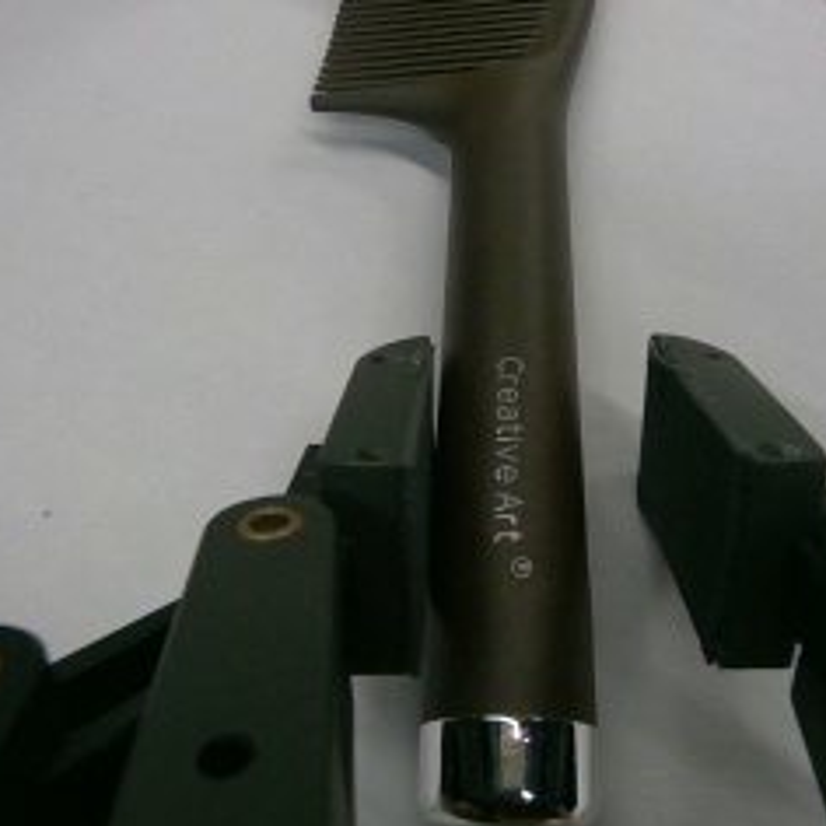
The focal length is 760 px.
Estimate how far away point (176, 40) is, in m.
0.15
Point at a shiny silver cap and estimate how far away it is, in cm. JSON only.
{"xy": [505, 764], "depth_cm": 7.6}
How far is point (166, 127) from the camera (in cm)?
14.3
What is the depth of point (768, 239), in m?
0.13
